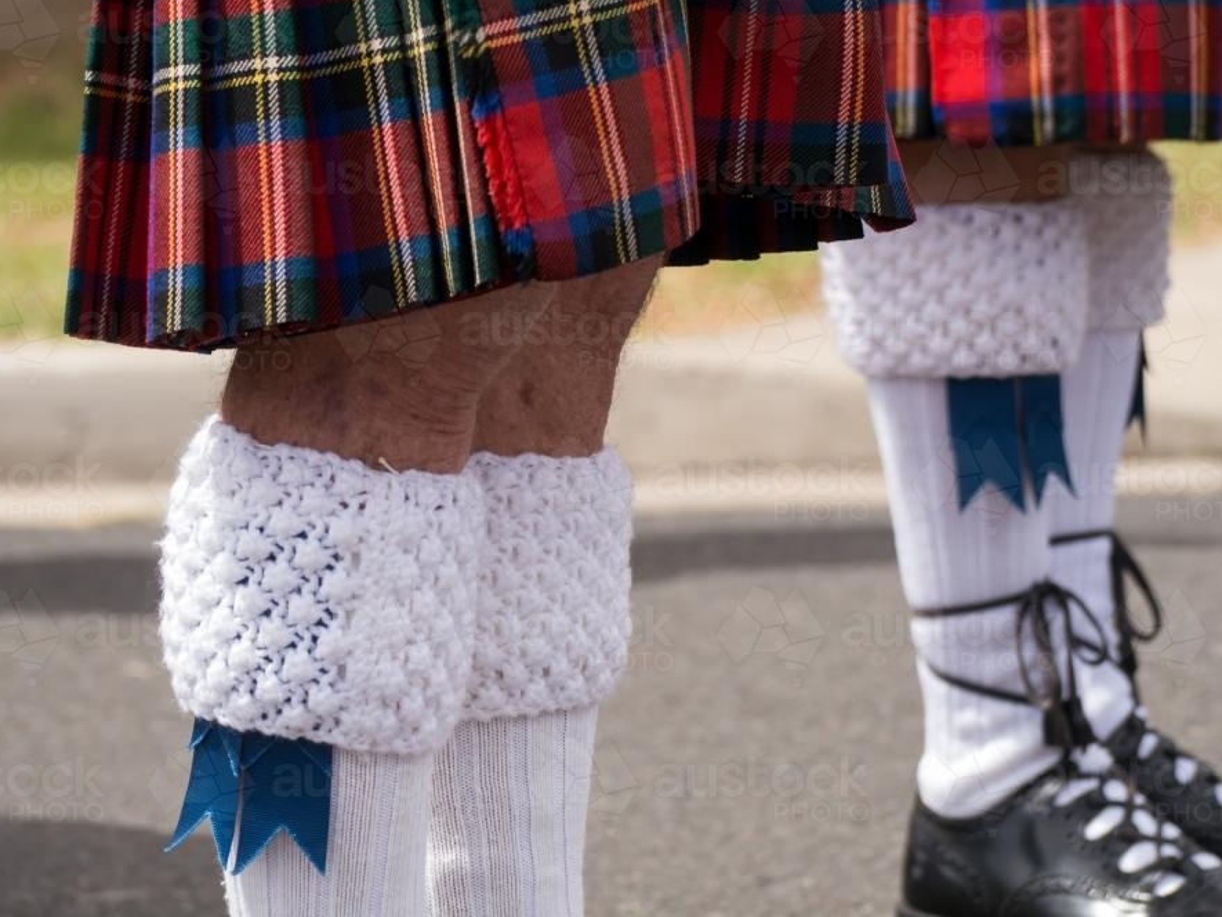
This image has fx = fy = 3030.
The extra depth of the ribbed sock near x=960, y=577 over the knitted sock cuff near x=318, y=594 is 0.49 meters.
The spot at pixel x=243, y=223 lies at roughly 1.25 meters from the camera.
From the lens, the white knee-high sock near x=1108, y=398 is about 1.84 meters away.
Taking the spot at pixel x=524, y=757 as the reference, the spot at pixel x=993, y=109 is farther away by 0.30 meters.
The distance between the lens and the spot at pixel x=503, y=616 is 1.36 meters.
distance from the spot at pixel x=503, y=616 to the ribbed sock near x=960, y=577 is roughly 0.47 meters
